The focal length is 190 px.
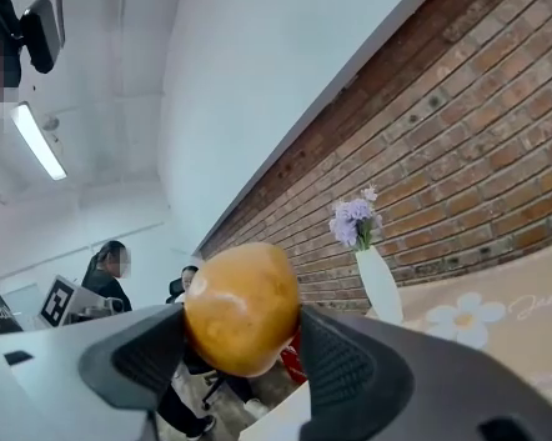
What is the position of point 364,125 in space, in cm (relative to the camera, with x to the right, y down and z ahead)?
(33.2, -34.0, 63.7)

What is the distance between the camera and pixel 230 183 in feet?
3.88

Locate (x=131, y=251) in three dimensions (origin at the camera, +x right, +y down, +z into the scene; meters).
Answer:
(-2.236, 0.516, 2.401)

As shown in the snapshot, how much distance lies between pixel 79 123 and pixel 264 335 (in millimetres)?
2878

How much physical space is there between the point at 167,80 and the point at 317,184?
1947 mm

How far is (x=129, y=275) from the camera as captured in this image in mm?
2281

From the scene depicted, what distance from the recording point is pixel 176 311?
0.08m

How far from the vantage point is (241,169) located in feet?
3.43

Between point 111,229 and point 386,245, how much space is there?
11.264 ft

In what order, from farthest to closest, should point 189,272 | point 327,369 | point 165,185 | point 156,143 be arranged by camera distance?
1. point 165,185
2. point 156,143
3. point 189,272
4. point 327,369

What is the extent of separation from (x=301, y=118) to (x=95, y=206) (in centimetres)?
343.9

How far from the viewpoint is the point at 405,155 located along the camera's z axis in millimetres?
574

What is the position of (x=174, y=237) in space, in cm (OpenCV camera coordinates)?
(-168.0, 30.4, 282.9)

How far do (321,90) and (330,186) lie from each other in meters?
0.40

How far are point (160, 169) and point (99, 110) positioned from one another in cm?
145.3

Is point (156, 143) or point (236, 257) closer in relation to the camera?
point (236, 257)

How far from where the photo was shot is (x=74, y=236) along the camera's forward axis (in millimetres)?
1928

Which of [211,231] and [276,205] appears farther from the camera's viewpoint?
[211,231]

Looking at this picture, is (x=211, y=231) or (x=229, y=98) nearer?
(x=229, y=98)

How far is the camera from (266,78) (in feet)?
2.27

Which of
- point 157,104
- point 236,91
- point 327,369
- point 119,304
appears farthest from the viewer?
point 157,104

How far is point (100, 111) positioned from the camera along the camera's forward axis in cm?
141.8

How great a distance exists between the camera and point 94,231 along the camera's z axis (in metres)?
2.14
